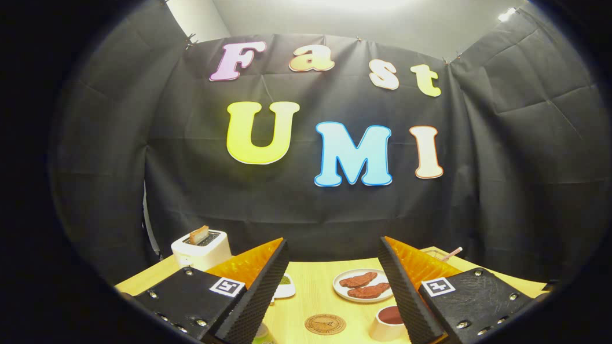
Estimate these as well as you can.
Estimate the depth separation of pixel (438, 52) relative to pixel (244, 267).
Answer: 76.5 cm.
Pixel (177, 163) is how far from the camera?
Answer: 72.4 cm.
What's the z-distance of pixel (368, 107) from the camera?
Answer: 77.0 cm.
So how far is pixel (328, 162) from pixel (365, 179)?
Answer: 17.2 cm.
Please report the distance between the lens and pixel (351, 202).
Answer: 73.4 cm.
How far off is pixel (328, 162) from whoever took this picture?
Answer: 73.9 cm.
